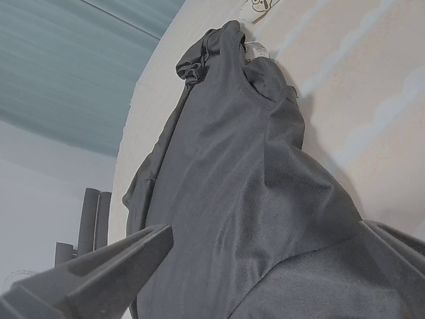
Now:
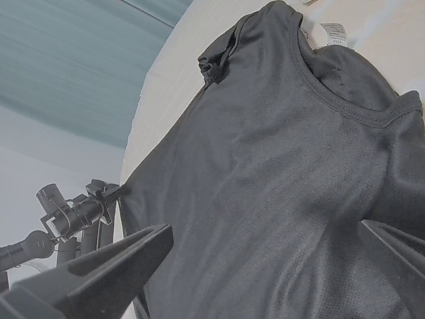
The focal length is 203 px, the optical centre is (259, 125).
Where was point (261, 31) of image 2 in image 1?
[219, 47]
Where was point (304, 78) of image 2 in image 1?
[241, 83]
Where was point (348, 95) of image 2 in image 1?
[268, 93]
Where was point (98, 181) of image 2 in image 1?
[92, 189]
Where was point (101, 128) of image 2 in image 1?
[93, 138]
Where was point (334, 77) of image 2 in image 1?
[260, 81]
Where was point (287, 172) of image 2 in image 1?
[227, 151]
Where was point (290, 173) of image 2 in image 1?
[228, 152]
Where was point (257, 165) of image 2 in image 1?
[210, 149]
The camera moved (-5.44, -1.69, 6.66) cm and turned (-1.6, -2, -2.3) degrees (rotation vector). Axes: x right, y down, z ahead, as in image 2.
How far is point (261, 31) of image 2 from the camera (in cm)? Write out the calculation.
Same point in image 1: (219, 47)
Lens distortion: too large to triangulate
Depth ≈ 26.8 cm
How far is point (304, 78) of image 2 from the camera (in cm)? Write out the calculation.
Same point in image 1: (241, 83)
Lens distortion: small
With the camera's turn undone = (241, 83) rotated by (1.6, 2, 2.3) degrees = (250, 77)
Shift in x = 250 - 304 = -54 px
Pixels from centre = 250 - 259 = -9 px
Depth = (focal length × move right - pixels from centre × move ahead) / shift = (203 × (-5.44) - (-9) × 6.66) / (-54) = (-1104.32 - (-59.94)) / (-54) = -1044.38 / (-54) = 19.3 cm
